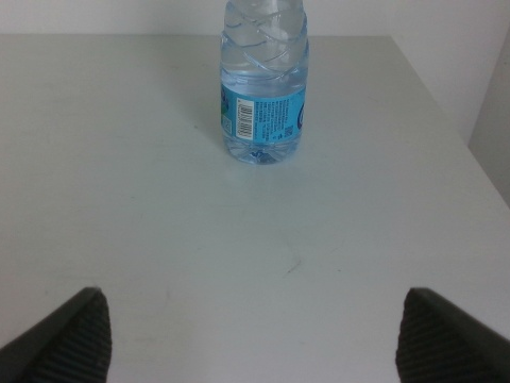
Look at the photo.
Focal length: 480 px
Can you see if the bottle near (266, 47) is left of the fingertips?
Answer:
no
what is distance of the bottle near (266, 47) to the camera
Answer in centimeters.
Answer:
32.2 centimetres
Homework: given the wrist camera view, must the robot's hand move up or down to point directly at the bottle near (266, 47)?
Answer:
up
